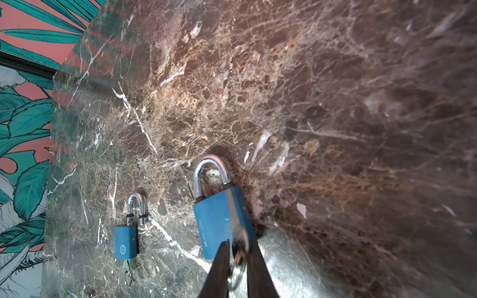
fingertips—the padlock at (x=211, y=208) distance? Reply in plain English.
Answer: The gap from the gripper tips to the padlock at (x=211, y=208) is around 3.4 centimetres.
